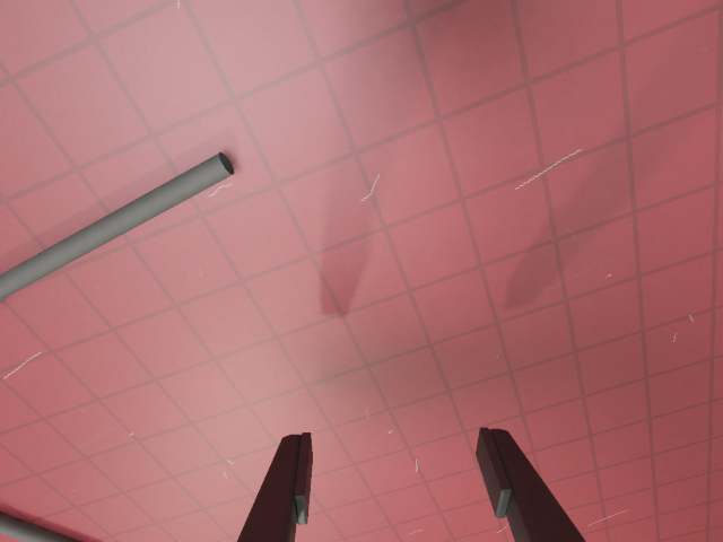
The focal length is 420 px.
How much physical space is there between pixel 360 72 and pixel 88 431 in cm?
13.5

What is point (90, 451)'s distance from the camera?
0.456 feet

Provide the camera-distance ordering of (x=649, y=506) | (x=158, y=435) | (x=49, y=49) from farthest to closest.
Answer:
1. (x=649, y=506)
2. (x=158, y=435)
3. (x=49, y=49)

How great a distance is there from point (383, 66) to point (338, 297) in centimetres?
5.8

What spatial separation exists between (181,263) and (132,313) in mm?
22

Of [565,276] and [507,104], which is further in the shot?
[565,276]

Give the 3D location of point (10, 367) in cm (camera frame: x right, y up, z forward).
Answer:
(-10.1, -2.8, 12.1)

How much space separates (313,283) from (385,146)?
40 millimetres

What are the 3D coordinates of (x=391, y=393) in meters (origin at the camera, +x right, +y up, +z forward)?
(0.009, -0.038, 0.133)

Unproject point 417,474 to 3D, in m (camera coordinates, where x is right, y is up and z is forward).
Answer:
(0.020, -0.073, 0.152)

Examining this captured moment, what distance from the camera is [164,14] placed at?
82 millimetres

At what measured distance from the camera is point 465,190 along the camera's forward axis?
4.02 inches

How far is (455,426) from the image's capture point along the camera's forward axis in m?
0.14

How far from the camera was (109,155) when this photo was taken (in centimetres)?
9.4

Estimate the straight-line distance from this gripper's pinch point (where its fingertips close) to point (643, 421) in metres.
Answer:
0.10

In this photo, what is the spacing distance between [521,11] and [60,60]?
9.3 cm

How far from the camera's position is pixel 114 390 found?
127mm

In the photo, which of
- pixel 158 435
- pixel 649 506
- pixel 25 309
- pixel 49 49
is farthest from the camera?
pixel 649 506

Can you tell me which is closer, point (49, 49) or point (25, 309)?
point (49, 49)

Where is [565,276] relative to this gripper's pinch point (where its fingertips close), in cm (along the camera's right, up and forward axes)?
(4.7, 4.2, 0.8)

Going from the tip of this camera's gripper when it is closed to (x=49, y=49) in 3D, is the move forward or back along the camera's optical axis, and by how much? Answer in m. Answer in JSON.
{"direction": "back", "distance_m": 0.023}

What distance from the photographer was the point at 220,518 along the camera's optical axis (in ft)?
0.52

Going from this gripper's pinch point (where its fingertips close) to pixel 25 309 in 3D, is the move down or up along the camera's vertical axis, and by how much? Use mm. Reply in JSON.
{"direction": "up", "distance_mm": 33}

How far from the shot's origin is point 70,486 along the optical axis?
0.15 metres

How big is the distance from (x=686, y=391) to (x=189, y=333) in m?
0.16

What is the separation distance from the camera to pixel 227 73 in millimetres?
88
